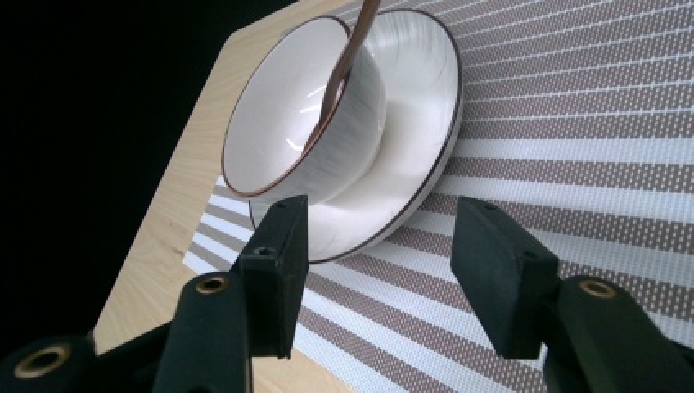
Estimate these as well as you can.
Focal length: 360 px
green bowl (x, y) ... not found
pixel (143,254) minus pixel (326,158) depth ... 317 mm
spoon handle position in the image ... (347,63)
pixel of the bowl ... (279,130)
